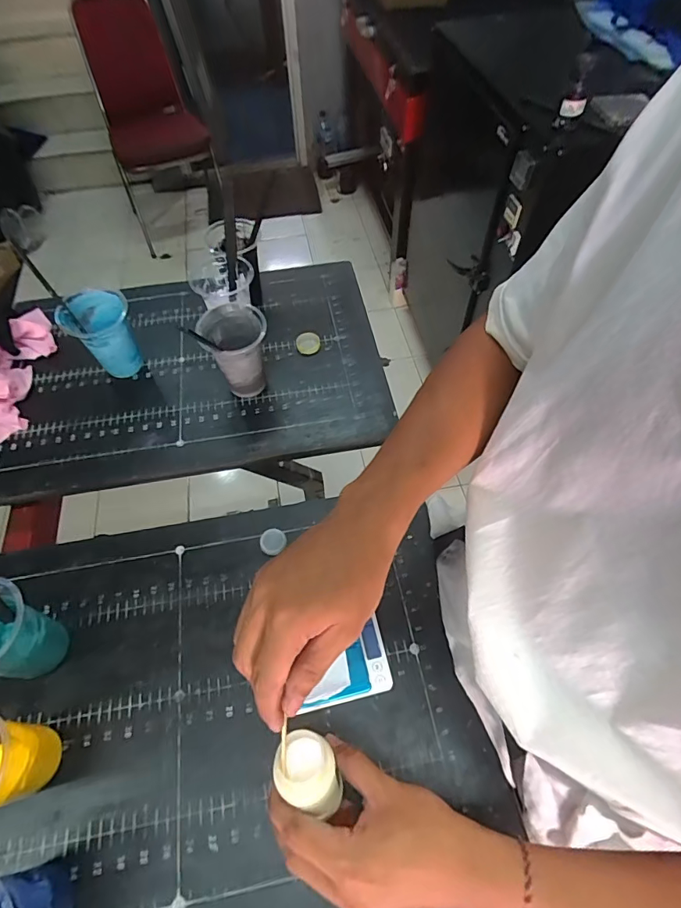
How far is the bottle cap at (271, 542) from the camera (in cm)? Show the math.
Opposite edges: (272, 528), (272, 557)
True size ≈ 3.5 cm
Size in pixels = 557 - 528 = 29 px
Focal length ≈ 460 px
Depth = focal length * true size / size in pixels = 460 * 3.5 / 29 = 55.5 cm
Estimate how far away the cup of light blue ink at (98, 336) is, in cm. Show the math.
Opposite edges: (64, 299), (141, 370)
True size ≈ 15.4 cm
Size in pixels = sqrt((141 - 64)^2 + (370 - 299)^2) = 105 px
Depth = focal length * true size / size in pixels = 460 * 15.4 / 105 = 67.5 cm
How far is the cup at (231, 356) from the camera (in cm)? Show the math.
Opposite edges: (238, 302), (238, 397)
True size ≈ 13.4 cm
Size in pixels = 397 - 302 = 95 px
Depth = focal length * true size / size in pixels = 460 * 13.4 / 95 = 64.9 cm
